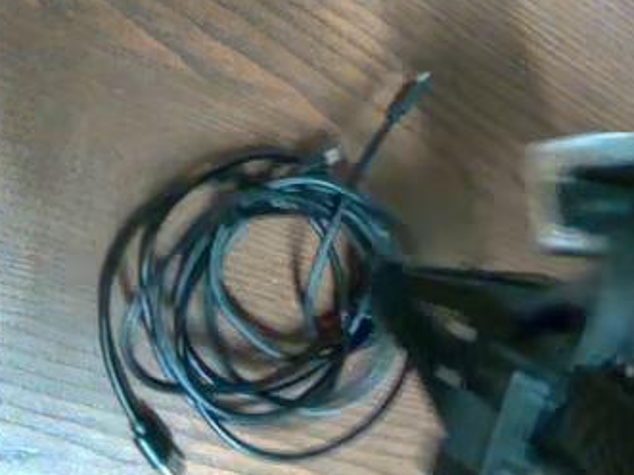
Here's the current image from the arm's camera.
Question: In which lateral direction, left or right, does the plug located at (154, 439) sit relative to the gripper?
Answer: left

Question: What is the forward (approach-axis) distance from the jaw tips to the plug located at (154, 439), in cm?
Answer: 13.2

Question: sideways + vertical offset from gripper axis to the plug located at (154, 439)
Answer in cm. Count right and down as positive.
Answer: [-5.9, 16.5]

